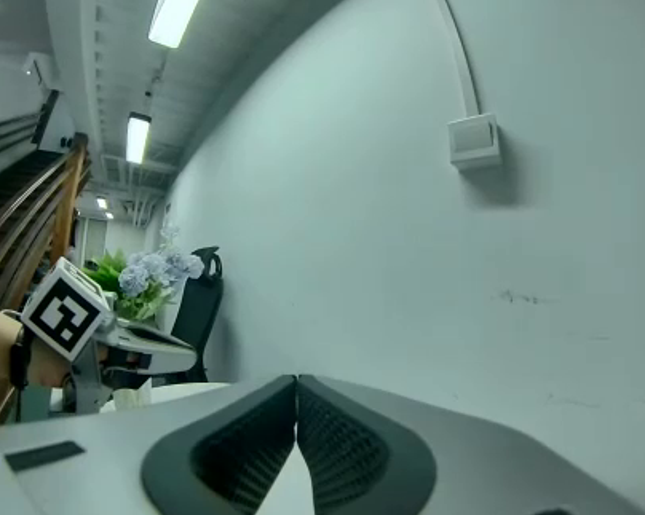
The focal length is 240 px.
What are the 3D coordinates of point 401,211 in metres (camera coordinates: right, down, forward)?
(0.169, -0.099, 0.505)

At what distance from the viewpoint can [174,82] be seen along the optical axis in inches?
63.19

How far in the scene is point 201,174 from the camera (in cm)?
188.4

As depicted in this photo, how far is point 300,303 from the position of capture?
0.721 meters

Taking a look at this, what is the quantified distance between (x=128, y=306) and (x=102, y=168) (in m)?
4.087

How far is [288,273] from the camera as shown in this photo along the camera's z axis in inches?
30.84

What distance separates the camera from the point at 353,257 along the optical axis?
59.0 centimetres

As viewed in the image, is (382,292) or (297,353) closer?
(382,292)

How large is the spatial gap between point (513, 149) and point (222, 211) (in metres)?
1.357

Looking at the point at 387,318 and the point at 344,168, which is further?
the point at 344,168

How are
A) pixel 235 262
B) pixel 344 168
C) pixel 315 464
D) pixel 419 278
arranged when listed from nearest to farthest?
1. pixel 315 464
2. pixel 419 278
3. pixel 344 168
4. pixel 235 262

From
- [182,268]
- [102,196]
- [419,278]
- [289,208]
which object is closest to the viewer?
[182,268]

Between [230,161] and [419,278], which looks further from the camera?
[230,161]

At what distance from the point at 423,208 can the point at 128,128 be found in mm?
2793

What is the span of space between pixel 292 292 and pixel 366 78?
2.234 feet

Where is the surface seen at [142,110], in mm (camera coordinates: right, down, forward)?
(-1844, -1557, 1917)

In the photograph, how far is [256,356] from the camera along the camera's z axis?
0.890 meters

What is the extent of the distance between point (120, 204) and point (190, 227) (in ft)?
7.611

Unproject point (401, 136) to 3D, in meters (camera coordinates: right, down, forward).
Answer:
(0.184, -0.278, 0.516)

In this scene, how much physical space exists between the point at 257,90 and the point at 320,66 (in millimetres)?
587

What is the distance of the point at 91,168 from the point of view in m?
2.655

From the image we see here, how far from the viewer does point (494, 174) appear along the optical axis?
370 millimetres

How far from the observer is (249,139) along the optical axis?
1166 millimetres
